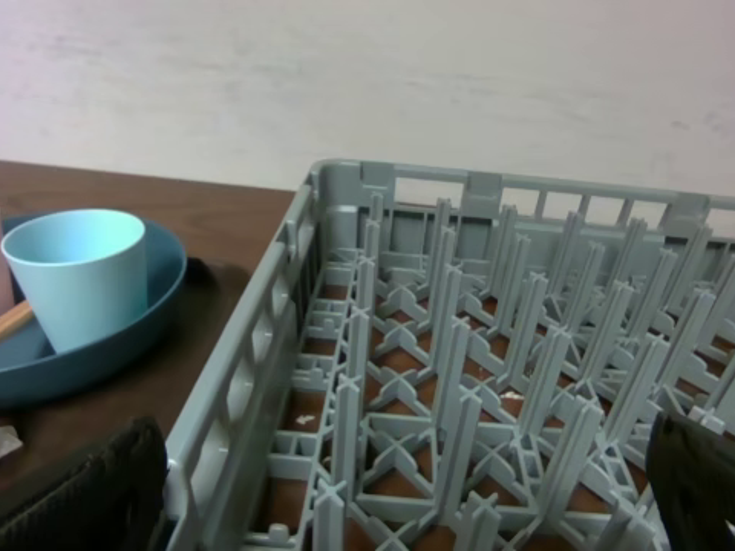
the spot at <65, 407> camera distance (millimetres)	311
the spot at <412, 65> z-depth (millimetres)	526
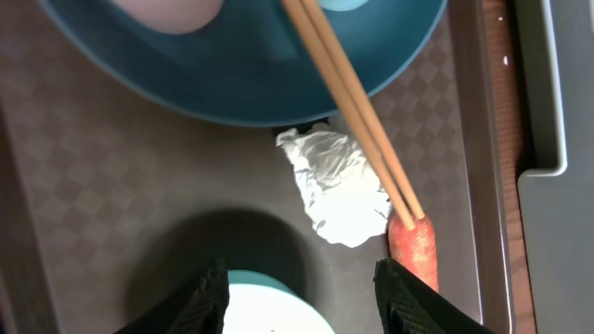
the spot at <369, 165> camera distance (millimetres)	153
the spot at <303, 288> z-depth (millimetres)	197
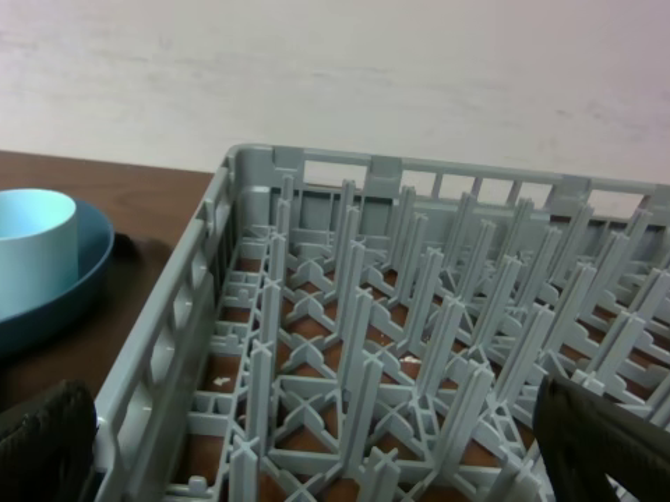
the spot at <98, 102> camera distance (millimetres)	552
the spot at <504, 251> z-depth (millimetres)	442
